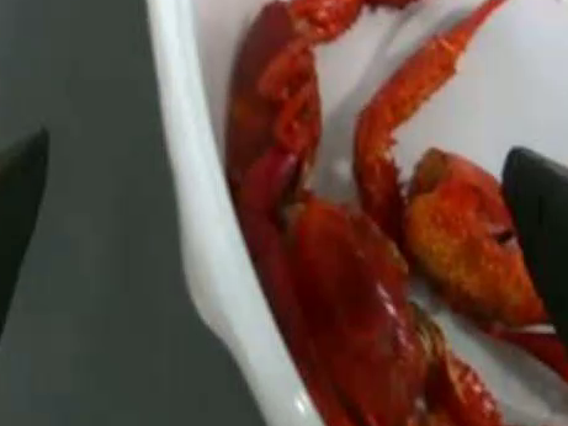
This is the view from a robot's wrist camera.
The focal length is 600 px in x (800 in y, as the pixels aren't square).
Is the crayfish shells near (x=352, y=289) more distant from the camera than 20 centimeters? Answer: Nope.
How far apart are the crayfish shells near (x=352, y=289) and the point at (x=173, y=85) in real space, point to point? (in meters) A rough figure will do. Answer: 0.07 meters.
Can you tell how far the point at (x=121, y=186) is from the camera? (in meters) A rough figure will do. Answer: 0.19 meters.
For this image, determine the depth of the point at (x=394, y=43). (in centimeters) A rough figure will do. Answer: 21 centimeters.
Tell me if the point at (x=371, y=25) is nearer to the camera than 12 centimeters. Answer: Nope.
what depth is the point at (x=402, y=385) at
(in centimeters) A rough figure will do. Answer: 15 centimeters.
